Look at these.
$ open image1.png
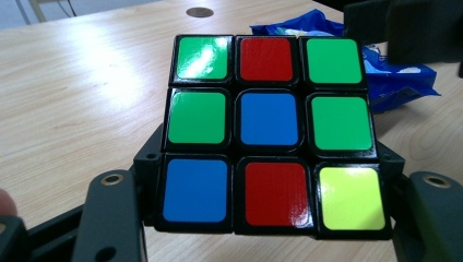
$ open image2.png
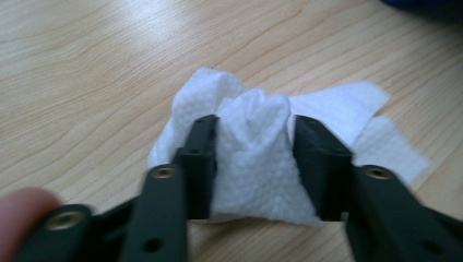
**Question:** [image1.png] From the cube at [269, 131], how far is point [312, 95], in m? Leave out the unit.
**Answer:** 0.018

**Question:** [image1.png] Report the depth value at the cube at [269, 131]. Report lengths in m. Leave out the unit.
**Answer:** 0.074

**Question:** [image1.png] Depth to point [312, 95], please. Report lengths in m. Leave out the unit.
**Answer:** 0.076

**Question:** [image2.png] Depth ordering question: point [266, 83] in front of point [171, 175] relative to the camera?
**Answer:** No

